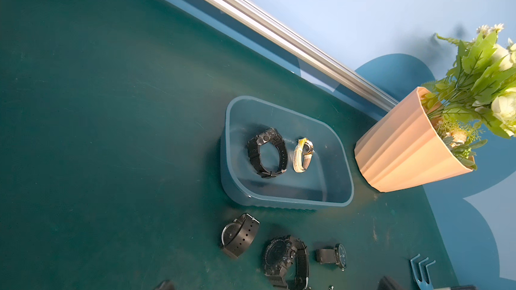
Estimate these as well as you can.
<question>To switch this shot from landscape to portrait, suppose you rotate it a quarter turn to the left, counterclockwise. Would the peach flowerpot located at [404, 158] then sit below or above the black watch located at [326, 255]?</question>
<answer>above</answer>
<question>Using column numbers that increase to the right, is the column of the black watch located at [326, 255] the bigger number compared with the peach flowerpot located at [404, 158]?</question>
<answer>no</answer>
